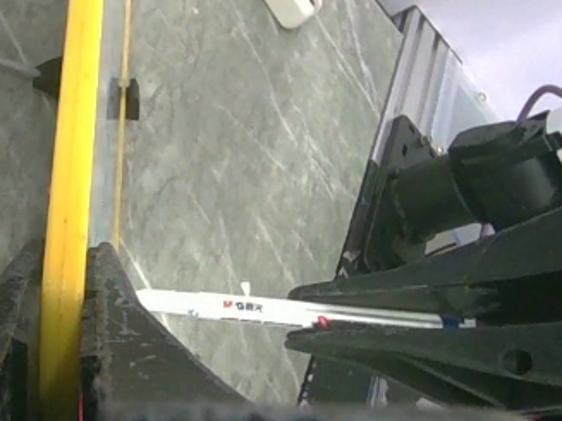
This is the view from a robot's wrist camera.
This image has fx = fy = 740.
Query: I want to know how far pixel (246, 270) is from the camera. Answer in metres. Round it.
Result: Close to 0.52m.
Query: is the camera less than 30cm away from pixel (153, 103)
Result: nope
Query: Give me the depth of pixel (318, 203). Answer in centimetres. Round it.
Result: It's about 61cm away.
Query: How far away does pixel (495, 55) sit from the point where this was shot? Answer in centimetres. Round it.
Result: 90cm from the camera.
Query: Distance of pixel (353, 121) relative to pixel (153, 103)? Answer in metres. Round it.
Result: About 0.24m.
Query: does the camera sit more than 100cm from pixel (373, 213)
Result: nope
